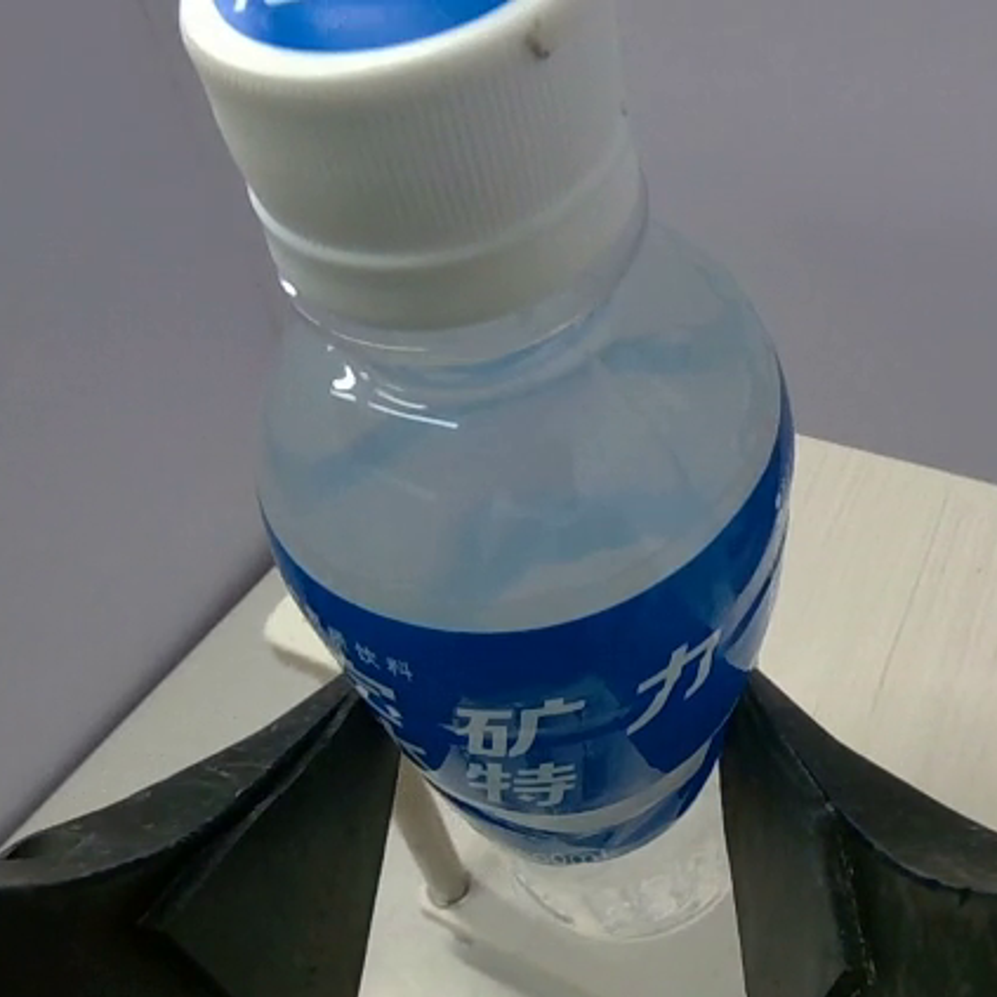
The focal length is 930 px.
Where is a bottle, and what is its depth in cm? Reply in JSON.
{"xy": [529, 425], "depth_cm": 7.8}
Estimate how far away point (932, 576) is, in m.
0.37
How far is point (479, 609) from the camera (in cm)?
7.9
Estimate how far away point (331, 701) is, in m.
0.12
